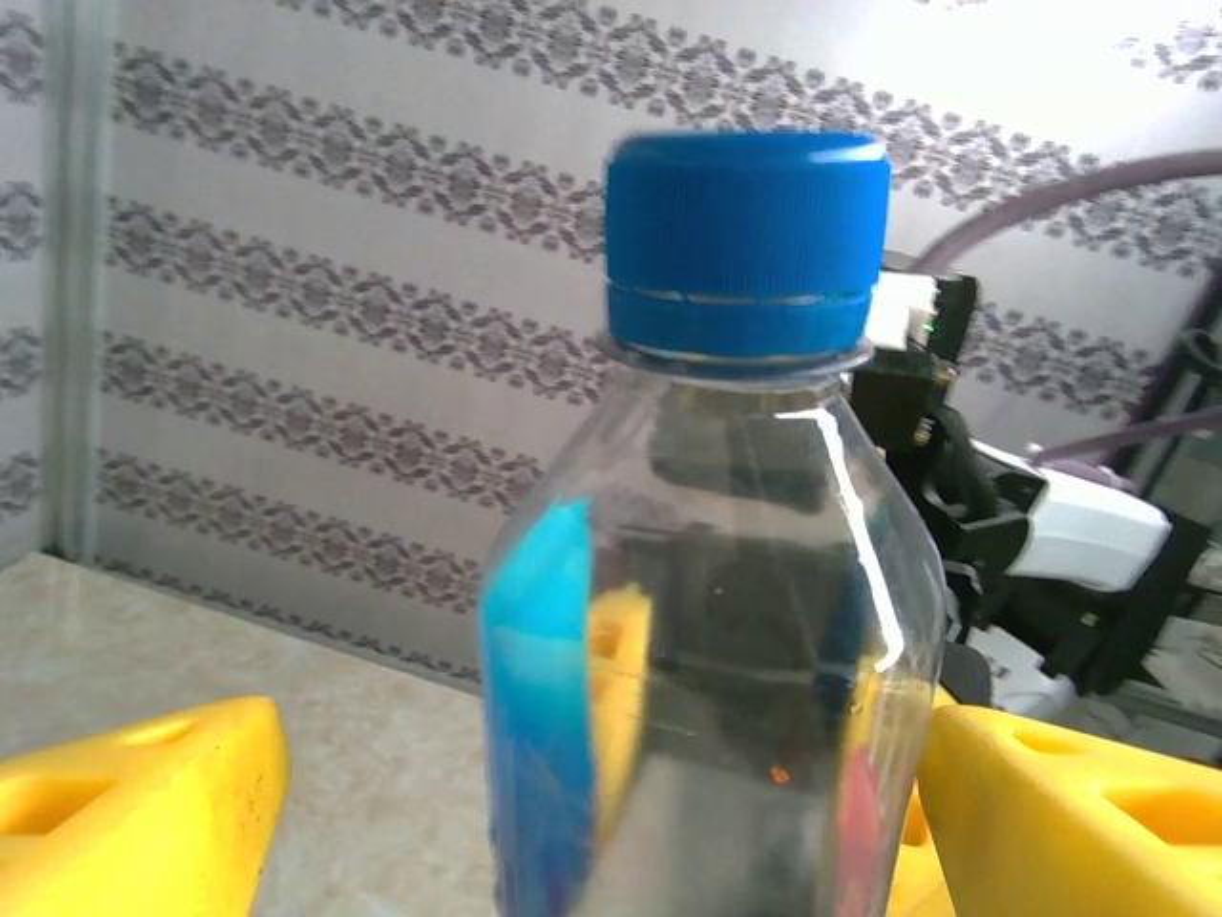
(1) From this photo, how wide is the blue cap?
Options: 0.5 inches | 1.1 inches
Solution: 1.1 inches
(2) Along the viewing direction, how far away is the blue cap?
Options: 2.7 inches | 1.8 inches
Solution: 2.7 inches
